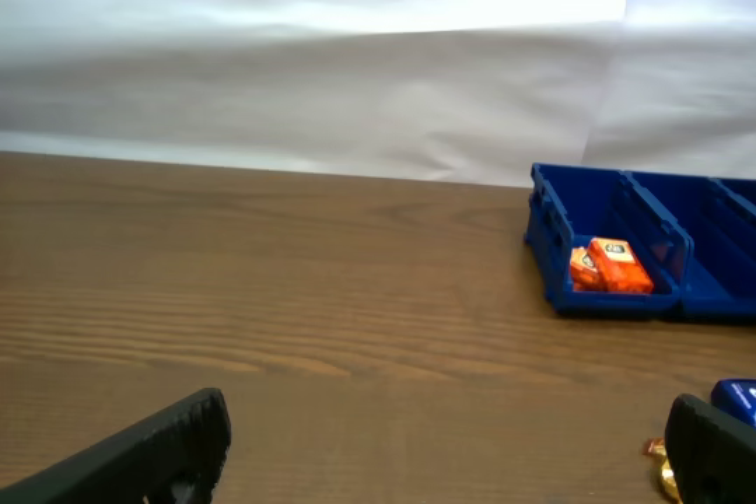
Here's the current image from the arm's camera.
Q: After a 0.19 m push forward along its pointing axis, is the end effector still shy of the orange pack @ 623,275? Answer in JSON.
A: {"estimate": true}
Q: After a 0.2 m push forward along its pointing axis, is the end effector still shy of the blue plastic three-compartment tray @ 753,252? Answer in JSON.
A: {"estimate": true}
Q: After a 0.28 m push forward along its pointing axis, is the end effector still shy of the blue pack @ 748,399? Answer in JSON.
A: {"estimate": false}
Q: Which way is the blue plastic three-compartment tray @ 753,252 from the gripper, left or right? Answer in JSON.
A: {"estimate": "right"}
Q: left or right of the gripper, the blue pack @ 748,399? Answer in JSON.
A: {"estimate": "right"}
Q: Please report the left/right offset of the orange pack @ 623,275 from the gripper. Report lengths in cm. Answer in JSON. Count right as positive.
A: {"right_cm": 13.8}
